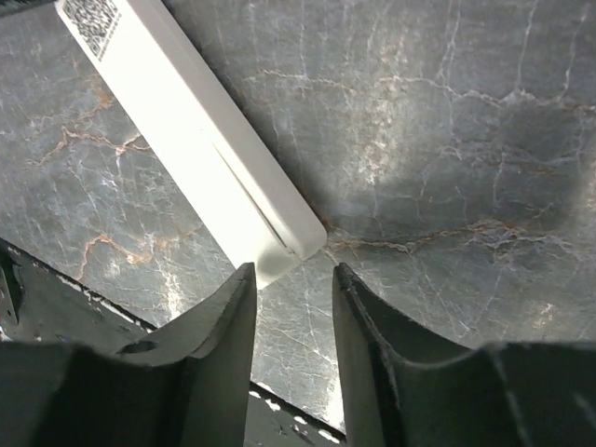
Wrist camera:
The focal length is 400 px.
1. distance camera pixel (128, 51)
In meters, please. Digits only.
0.154
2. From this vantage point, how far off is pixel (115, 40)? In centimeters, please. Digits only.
15.6
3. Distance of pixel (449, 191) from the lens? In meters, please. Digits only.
0.129
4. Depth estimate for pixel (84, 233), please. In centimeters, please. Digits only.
25.8
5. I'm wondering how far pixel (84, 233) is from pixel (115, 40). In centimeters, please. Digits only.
14.5
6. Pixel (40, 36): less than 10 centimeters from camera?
no
